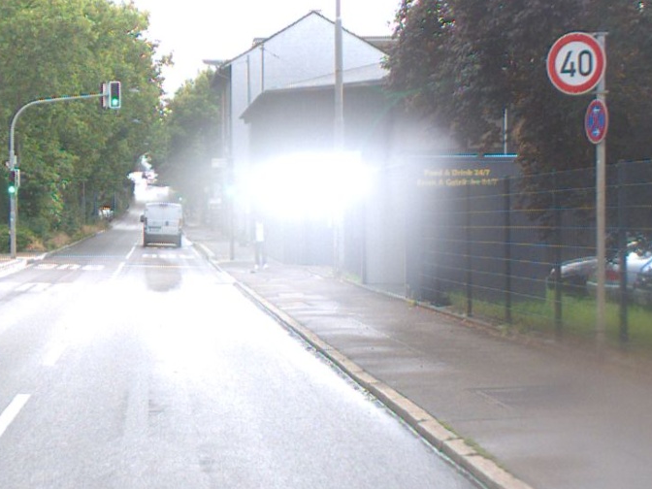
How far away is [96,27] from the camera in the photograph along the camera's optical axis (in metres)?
72.1

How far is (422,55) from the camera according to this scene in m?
21.0

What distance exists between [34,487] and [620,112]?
12140mm

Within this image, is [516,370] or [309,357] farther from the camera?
[309,357]

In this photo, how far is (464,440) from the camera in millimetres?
10901

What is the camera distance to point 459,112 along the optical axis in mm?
22779

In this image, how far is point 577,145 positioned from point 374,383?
5.34m

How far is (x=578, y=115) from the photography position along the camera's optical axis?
18597 mm

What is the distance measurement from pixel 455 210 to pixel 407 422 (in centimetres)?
1192

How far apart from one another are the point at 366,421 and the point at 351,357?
529 centimetres

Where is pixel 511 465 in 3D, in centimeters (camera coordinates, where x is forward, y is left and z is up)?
(988, -114, -130)

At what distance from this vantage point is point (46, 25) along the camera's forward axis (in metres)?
63.2

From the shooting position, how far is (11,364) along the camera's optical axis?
1706 cm

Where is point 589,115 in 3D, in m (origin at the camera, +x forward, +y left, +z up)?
(18.48, -3.04, 1.42)

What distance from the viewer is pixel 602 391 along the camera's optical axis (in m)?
13.3

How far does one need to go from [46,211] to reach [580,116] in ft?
181

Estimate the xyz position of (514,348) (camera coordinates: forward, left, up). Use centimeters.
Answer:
(1755, -207, -110)

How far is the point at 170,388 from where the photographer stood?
14.6 metres

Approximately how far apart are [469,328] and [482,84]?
3.38 metres
